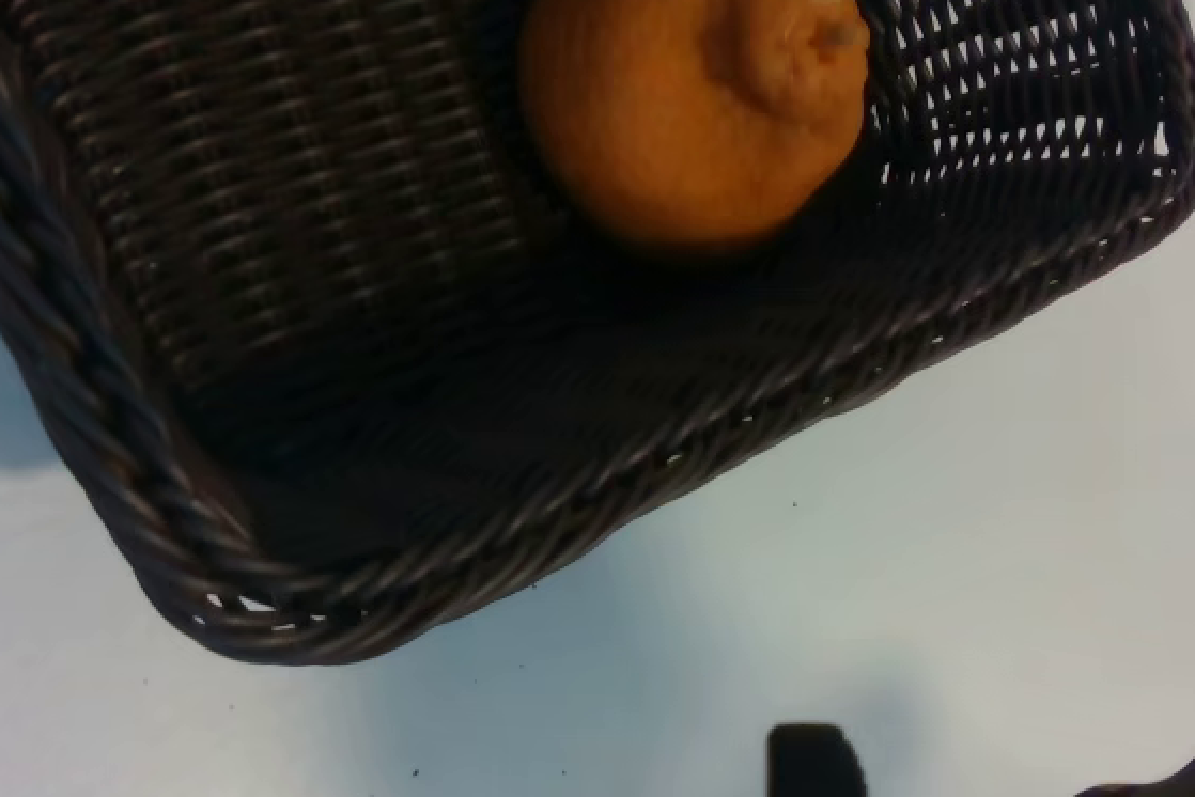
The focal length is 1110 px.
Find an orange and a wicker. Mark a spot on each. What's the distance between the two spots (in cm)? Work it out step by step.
Orange: pixel (691, 71), depth ≈ 22.7 cm
Wicker: pixel (353, 389), depth ≈ 23.7 cm
Offset in the image plane ≈ 9.6 cm
Depth offset = 23.7 − 22.7 = 1.0 cm
Straight-line distance = √(offset in the image plane² + depth offset²) = √(9.6² + 1.0²) = 9.7 cm
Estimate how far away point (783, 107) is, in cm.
23.1
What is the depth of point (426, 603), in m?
0.178
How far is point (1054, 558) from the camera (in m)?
0.363
